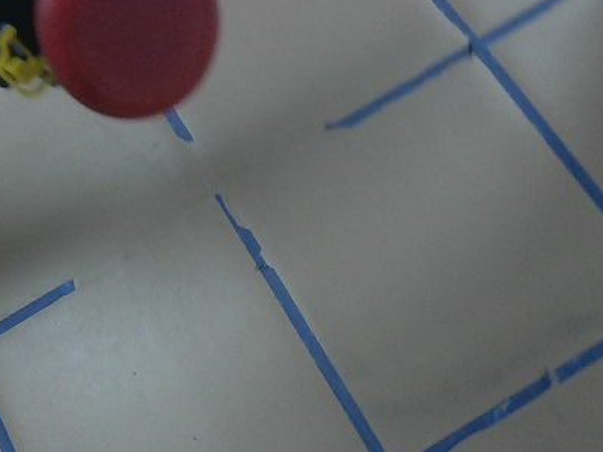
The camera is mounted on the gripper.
sensor-to-point at column 171, row 309 distance ... 53 cm.
lens-to-point at column 232, row 29 distance ... 60 cm.
3D dist the point at column 171, row 309 to the point at column 480, row 305 ... 23 cm.
